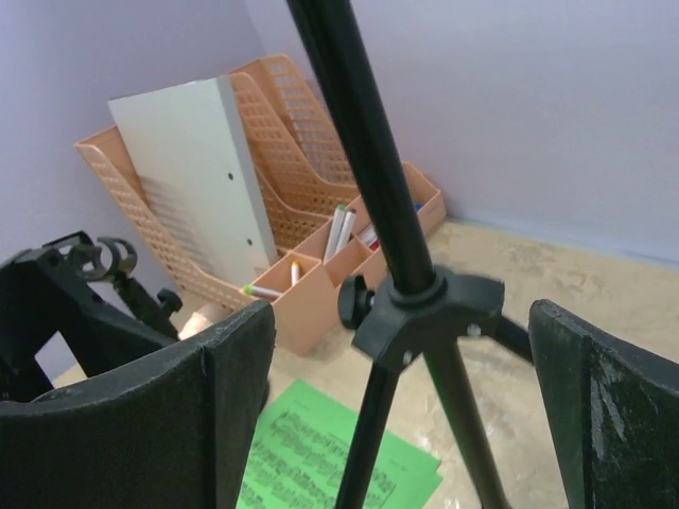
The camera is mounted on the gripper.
[request] From the camera's view, which of the two is not the leftmost: the green page at <306, 423> or the tripod leg at <442, 360>?
[reply] the tripod leg
[request] Would the left-right distance between the green page at <306, 423> and the tripod leg at <442, 360> start shrinking if the green page at <306, 423> rolled toward the right of the picture?
[reply] yes
[request] Suppose a lens blur is added that grows stronger with distance from the camera. Which of the tripod leg at <442, 360> or the green page at <306, 423> would be more blurred?
[reply] the green page
[request] Using a heat-style depth colormap where near is light and far is dark, would the green page at <306, 423> or the tripod leg at <442, 360> be the lighter patch? Answer the green page at <306, 423> or the tripod leg at <442, 360>.
[reply] the tripod leg
